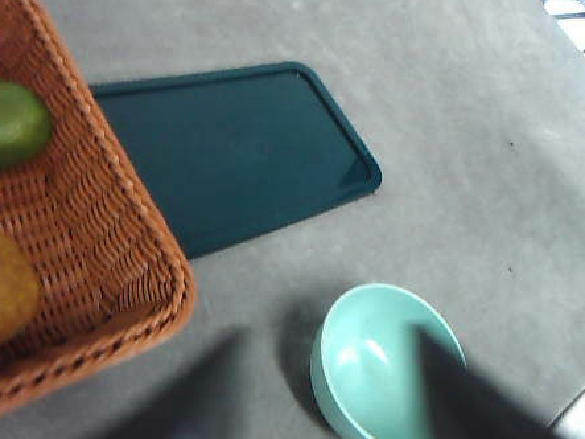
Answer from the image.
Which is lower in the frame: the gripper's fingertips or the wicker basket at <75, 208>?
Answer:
the gripper's fingertips
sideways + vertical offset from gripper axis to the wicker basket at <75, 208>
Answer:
16.6 centimeters to the left, then 7.3 centimeters down
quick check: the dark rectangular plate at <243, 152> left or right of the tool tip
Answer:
left
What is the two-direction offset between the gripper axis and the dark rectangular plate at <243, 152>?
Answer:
7.6 centimeters to the left, then 7.5 centimeters down
